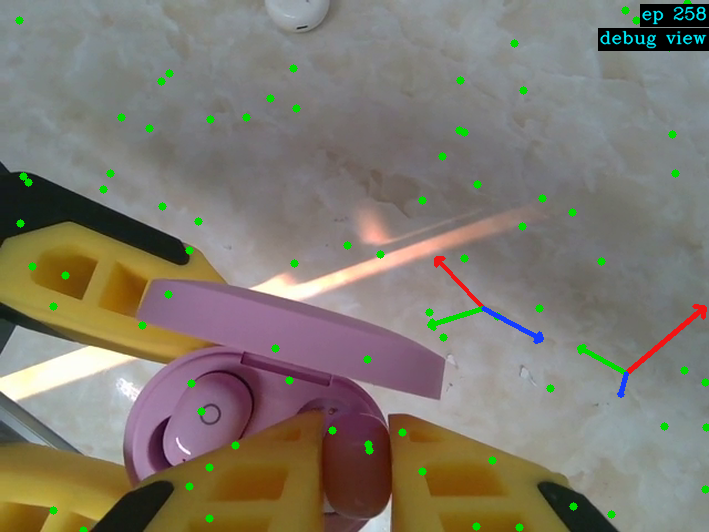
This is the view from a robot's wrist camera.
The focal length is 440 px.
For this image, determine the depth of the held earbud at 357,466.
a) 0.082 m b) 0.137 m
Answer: a)
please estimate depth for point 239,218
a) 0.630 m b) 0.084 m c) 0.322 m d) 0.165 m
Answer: c)
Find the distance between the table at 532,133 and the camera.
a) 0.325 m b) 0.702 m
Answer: a)
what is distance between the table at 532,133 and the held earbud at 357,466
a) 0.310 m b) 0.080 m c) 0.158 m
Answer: a)
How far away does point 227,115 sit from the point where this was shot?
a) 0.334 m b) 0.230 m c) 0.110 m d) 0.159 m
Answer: a)
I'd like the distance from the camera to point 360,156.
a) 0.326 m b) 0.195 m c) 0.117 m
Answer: a)
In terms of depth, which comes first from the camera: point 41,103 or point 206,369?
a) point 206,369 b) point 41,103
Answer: a)
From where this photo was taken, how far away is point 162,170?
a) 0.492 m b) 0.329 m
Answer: b)
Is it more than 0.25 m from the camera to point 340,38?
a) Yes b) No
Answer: a)
